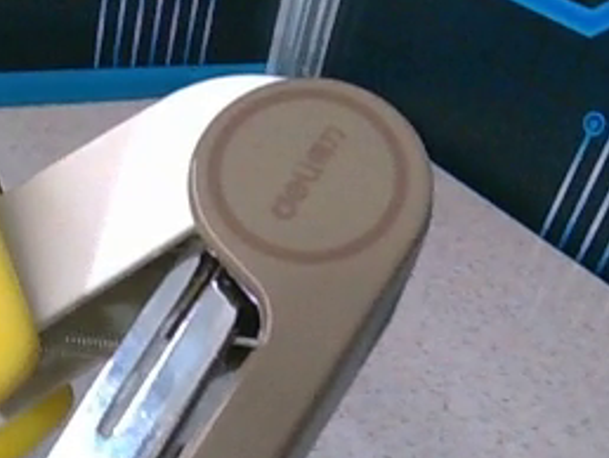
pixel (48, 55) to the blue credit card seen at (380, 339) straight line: Not in this picture.
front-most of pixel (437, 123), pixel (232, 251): Pixel (232, 251).
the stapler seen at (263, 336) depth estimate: 3.5 inches.
